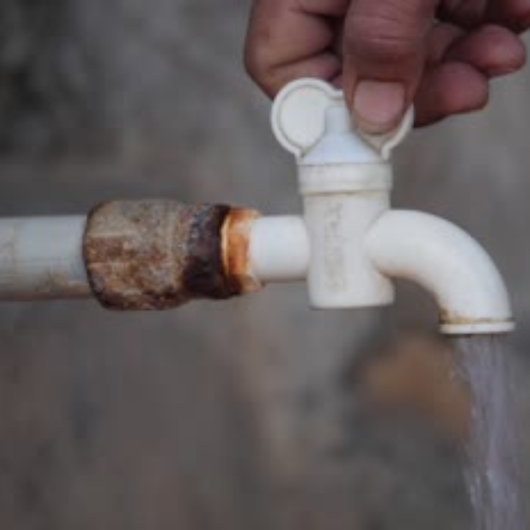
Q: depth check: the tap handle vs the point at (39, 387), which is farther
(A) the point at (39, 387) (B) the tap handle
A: A
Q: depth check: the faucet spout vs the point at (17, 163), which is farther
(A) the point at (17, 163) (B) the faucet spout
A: A
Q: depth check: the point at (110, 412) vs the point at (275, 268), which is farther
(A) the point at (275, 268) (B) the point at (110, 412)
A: B
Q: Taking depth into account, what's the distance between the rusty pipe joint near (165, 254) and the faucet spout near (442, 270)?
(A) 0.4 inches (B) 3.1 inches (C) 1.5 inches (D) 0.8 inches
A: B
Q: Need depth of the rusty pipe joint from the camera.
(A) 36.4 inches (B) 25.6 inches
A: B
